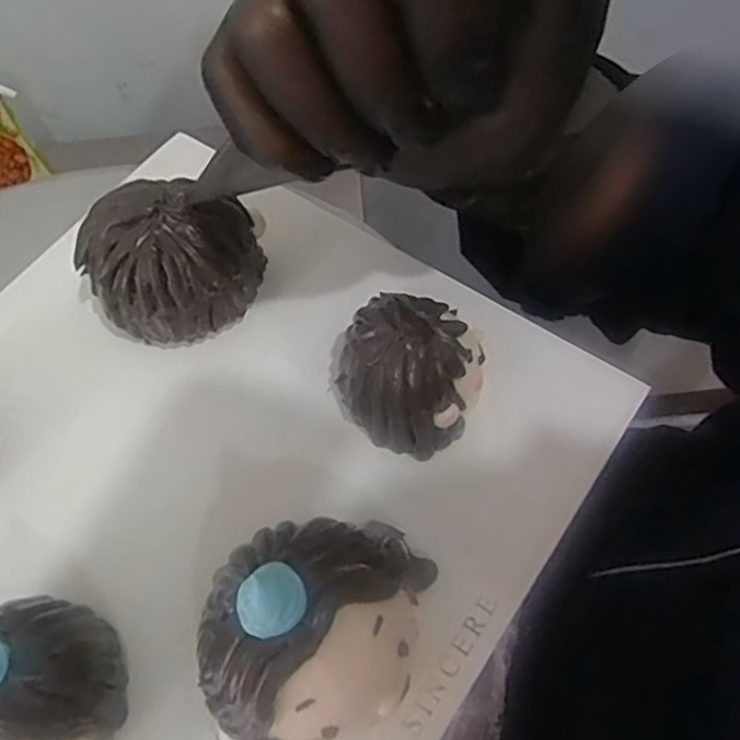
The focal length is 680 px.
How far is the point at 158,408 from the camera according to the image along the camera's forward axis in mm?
236

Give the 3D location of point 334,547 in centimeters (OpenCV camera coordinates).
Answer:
(-0.9, 4.5, 17.3)

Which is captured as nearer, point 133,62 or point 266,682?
point 266,682

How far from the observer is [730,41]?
0.66 meters

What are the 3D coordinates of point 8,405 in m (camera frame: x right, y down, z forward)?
(-0.127, 0.012, 0.239)

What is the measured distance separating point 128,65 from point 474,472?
41.6cm

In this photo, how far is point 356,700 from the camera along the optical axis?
16.4 centimetres

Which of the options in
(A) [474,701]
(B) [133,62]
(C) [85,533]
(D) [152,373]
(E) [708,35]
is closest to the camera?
(A) [474,701]

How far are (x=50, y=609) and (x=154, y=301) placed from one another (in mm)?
96

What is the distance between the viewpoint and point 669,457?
0.38m

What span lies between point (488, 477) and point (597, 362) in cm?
5.5

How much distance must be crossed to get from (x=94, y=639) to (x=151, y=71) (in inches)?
16.71

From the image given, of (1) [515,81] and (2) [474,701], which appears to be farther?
(2) [474,701]

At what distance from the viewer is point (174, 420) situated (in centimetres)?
23.4

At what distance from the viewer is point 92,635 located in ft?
0.62

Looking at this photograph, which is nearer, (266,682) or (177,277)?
(266,682)

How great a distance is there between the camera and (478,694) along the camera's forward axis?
0.644 ft

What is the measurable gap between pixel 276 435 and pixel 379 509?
0.140 ft

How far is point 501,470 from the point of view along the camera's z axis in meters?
0.22

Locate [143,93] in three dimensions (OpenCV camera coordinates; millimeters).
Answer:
(-166, -203, 503)

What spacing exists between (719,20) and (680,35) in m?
0.04

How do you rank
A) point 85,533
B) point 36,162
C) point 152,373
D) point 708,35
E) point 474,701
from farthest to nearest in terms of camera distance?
point 708,35
point 36,162
point 152,373
point 85,533
point 474,701

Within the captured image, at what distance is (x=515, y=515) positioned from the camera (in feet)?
0.70
